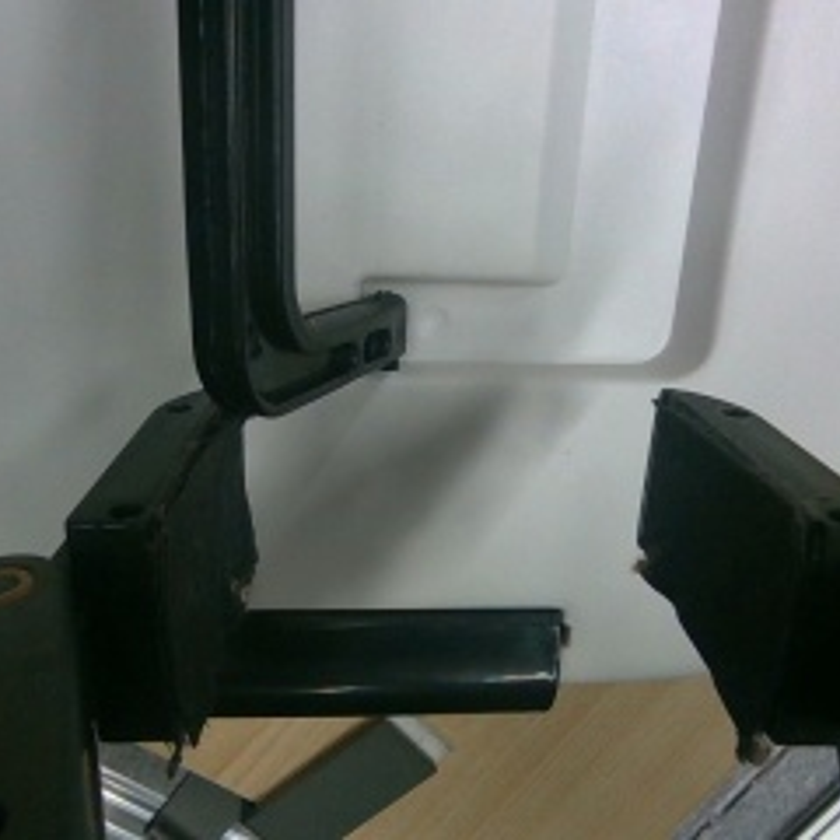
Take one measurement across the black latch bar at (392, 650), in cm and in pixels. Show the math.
Actual size ≈ 1.8 cm
Opposite edges: (392, 610), (392, 712)
Apparent size = 712 - 610 = 102 px
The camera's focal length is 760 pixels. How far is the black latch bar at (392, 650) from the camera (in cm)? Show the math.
Distance = focal length · actual size / apparent size = 760 · 1.8 / 102 = 13.4 cm
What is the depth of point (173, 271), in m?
0.121
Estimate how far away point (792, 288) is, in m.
0.127
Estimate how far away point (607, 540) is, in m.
0.139
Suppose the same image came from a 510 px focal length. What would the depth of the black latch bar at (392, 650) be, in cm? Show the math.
Distance = focal length · actual size / apparent size = 510 · 1.8 / 102 = 9.0 cm
